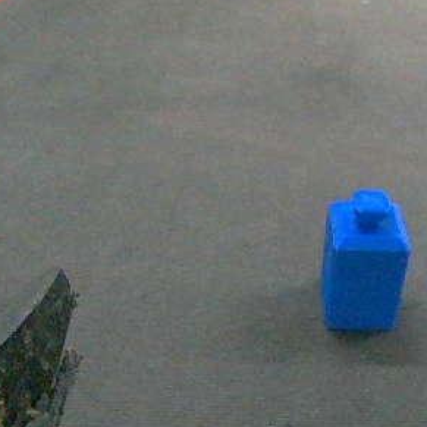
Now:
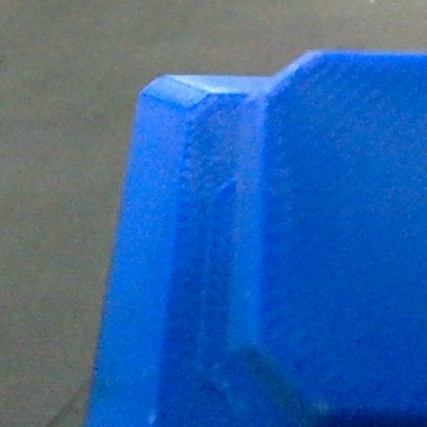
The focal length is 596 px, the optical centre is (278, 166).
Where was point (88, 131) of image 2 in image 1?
[90, 122]
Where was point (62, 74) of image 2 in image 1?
[64, 69]
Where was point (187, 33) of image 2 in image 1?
[185, 31]
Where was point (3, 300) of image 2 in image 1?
[9, 275]
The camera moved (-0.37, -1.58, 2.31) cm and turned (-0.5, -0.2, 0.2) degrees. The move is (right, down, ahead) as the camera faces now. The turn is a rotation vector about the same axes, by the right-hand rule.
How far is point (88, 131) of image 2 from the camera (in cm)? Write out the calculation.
In image 1: (90, 122)
Lens distortion: small
With the camera's turn undone = (90, 122) rotated by (0.5, 0.2, -0.2) degrees = (92, 117)
Shift in y = 117 − 131 = -14 px
Pixels from centre = 117 − 166 = -49 px
Depth = (focal length × move down − pixels from centre × move ahead) / shift = (596 × (-1.58) − (-49) × 2.31) / (-14) = (-941.68 − (-113.19)) / (-14) = -828.49 / (-14) = 59.2 cm
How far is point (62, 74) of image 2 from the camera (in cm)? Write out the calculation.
In image 1: (64, 69)
Lens distortion: small
With the camera's turn undone = (64, 69) rotated by (0.5, 0.2, -0.2) degrees = (66, 65)
Shift in y = 65 − 74 = -9 px, too small to triangulate
Estimated depth ≈ 71.2 cm
